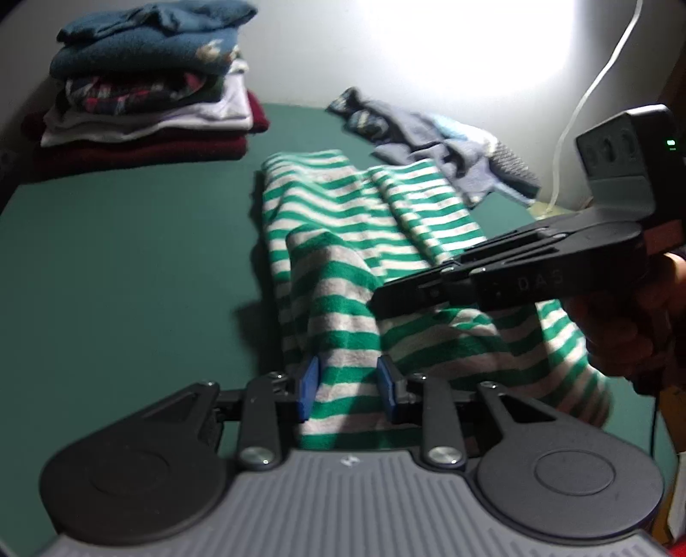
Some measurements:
- d(pixel <497, 404>, the green table at <129, 266>) (cm): 24.3
- d(pixel <520, 526>, pixel <263, 175>) (cm): 34.5
- d(pixel <500, 450>, pixel <162, 73>) (cm): 36.7
- d(pixel <481, 474>, pixel <519, 187>) (cm): 57.8
- more distant of pixel <520, 526> / the green table at <129, 266>: green table at <129, 266>
